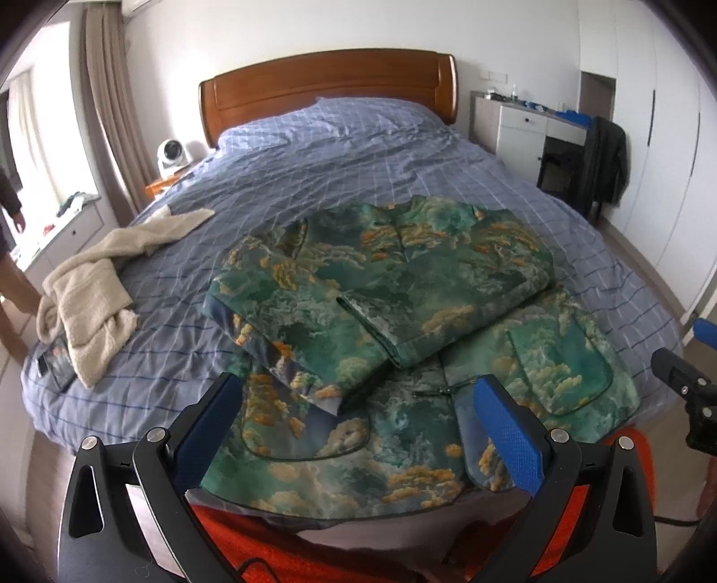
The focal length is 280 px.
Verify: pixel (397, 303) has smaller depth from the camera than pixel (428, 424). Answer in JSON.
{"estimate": false}
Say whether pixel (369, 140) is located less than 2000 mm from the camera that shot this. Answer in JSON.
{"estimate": true}
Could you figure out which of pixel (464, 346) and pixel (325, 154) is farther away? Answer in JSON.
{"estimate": "pixel (325, 154)"}
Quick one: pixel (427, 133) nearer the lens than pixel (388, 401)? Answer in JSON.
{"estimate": false}
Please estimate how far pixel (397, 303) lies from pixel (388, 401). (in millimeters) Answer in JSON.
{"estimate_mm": 118}
